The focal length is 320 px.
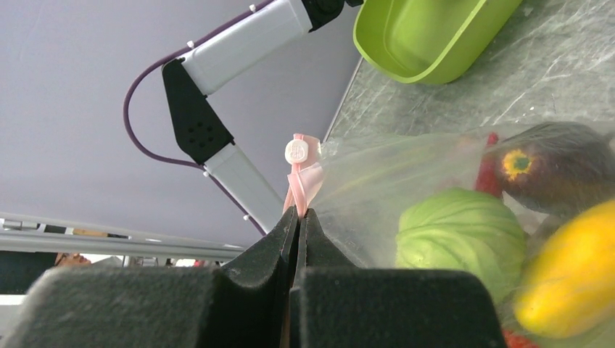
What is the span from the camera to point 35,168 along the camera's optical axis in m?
0.651

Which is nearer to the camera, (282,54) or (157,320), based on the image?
(157,320)

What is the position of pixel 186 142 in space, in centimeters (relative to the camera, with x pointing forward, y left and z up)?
(40.3, 16.2, 3.9)

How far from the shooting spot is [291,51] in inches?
27.85

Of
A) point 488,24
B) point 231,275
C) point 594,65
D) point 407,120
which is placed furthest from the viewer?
point 407,120

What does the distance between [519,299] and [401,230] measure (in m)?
0.111

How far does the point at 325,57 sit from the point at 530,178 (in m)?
0.548

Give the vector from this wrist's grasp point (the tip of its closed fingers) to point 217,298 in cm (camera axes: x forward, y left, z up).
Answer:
(-11.4, 0.5, 0.4)

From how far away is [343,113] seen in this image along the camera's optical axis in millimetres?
736

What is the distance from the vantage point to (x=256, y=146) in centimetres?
79.6

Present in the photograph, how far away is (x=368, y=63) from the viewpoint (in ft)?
2.260

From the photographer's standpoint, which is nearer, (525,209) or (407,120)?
(525,209)

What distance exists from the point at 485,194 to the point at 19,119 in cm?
80.2

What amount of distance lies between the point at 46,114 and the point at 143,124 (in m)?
0.171

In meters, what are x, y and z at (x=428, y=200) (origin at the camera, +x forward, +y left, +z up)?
(0.274, -0.100, -0.024)

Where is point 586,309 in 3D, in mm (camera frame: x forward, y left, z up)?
(240, -210, -106)

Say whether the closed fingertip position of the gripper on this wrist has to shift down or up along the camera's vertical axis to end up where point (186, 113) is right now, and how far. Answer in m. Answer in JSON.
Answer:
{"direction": "up", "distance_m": 0.092}

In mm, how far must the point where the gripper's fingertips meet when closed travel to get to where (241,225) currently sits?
779

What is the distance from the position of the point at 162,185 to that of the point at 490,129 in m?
0.698

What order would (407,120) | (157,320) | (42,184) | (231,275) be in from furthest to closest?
(42,184) > (407,120) > (231,275) > (157,320)

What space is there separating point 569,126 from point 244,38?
1.290ft

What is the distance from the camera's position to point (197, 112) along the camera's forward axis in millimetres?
397

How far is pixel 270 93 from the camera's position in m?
0.741

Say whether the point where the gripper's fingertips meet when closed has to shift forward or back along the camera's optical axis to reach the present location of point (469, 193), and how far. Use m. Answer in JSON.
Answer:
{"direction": "forward", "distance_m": 0.129}

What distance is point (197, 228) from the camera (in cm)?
84.8

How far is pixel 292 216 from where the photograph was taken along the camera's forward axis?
0.128 metres
